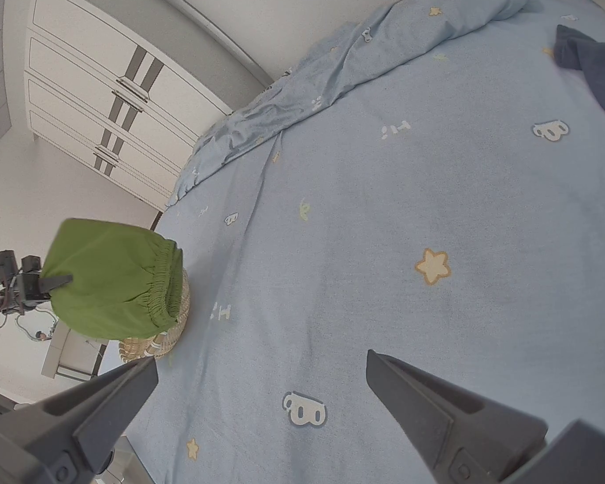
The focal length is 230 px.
Query: How much greater is the camera distance to pixel [57, 258] than to pixel [421, 389] in cm? A rough figure will do.
Result: Approximately 20 cm
Query: Estimate how far from the lens pixel [344, 101] is. I need it in cm. A rough figure will do.
Result: Approximately 50 cm
Query: Where along the depth axis is pixel [187, 295], counting from the camera in cm? A rough figure will do.
Result: Approximately 44 cm
